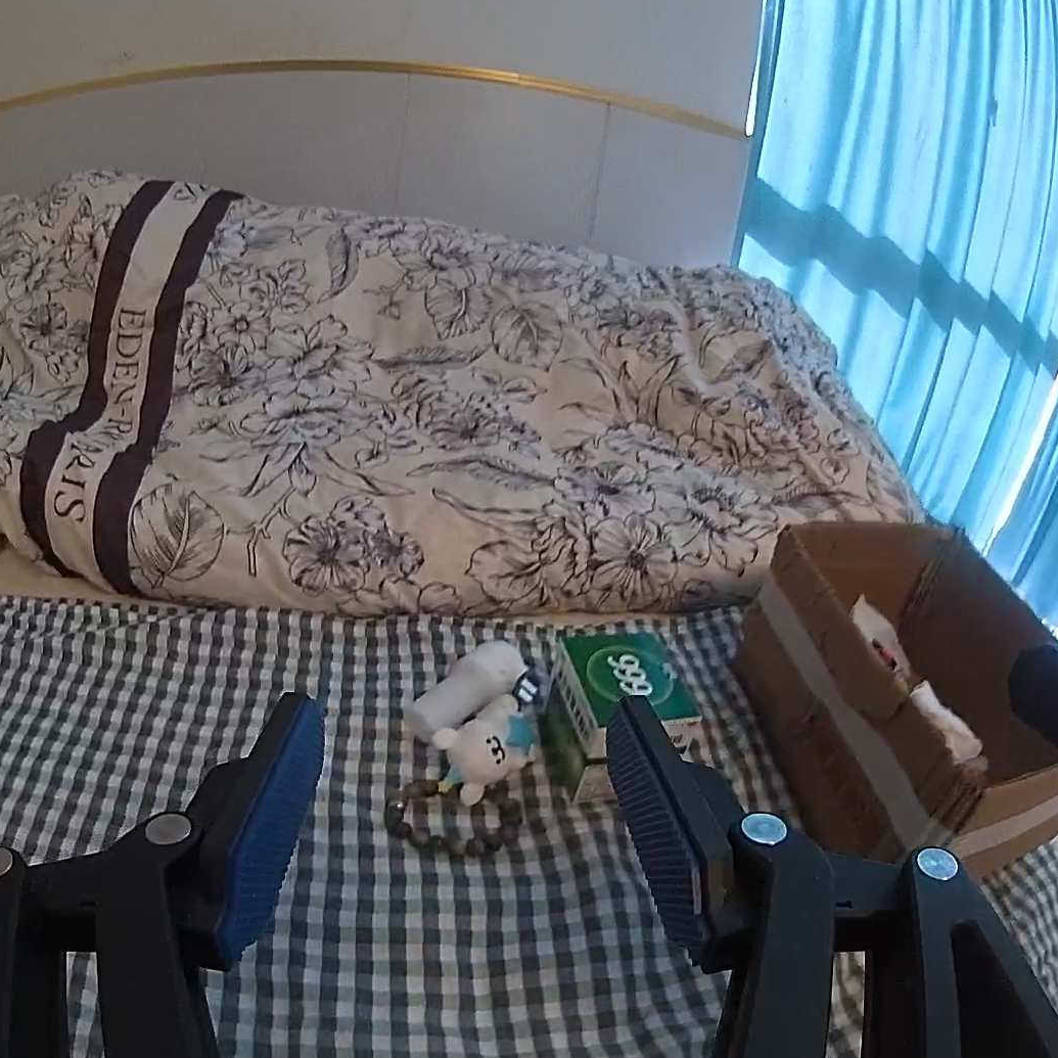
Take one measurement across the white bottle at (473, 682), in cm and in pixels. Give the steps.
True span ≈ 10.5 cm
Edges: (406, 728), (520, 651)
Span in pixels = √((520 - 406)² + (728 - 651)²) = 138 px
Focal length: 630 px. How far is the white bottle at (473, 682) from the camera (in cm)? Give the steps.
Depth = focal length × true span / span in pixels = 630 × 10.5 / 138 = 47.9 cm
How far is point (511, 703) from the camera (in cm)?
42.2
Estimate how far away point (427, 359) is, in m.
0.72
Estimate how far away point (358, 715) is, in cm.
45.1
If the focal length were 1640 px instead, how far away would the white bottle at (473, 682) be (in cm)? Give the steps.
Depth = focal length × true span / span in pixels = 1640 × 10.5 / 138 = 124.8 cm
